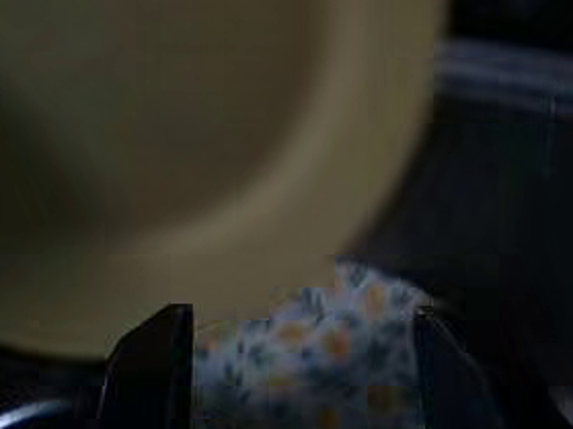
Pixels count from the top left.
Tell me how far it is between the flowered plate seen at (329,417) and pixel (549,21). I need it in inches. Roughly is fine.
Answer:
roughly 9 in
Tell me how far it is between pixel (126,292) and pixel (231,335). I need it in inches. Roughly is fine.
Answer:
roughly 7 in
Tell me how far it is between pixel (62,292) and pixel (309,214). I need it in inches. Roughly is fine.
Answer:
roughly 3 in
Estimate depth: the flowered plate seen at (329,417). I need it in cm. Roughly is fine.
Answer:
roughly 40 cm
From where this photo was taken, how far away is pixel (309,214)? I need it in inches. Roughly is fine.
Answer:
roughly 11 in
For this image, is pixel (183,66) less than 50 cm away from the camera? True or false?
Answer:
true
